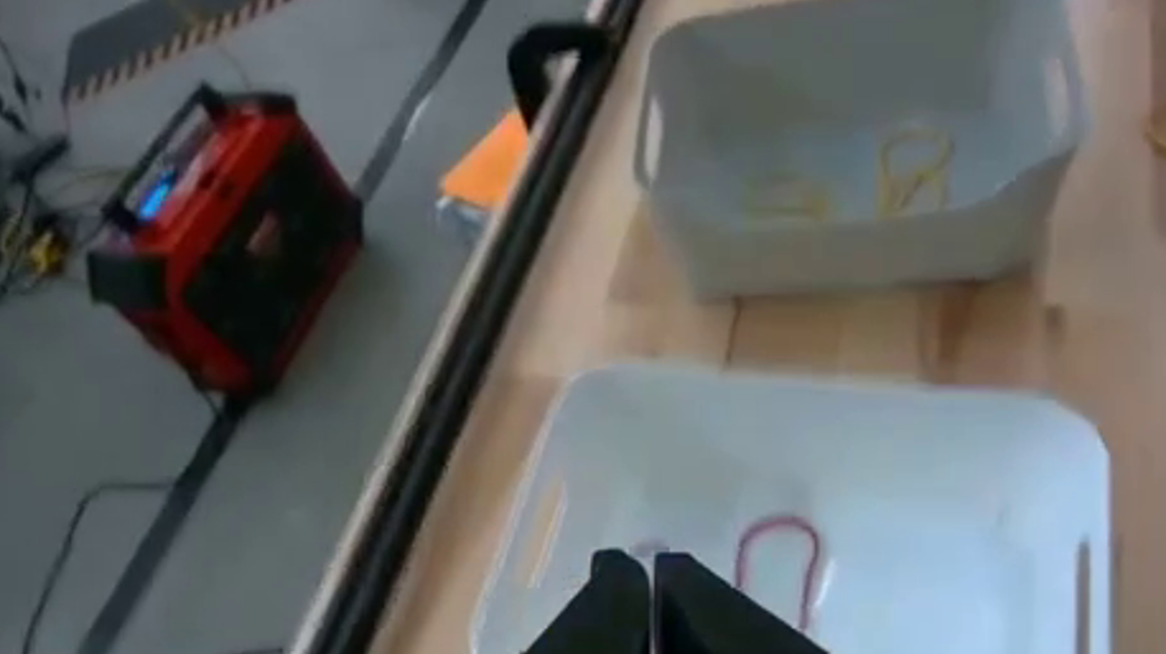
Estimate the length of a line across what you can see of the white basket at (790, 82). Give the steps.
True span ~ 20.5 cm
Edges: (638, 154), (1084, 118)
Apparent span = sqrt((1084 - 638)**2 + (154 - 118)**2) = 447 px
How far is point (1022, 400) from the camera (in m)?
0.277
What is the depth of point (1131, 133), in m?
0.420
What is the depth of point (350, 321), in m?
1.801
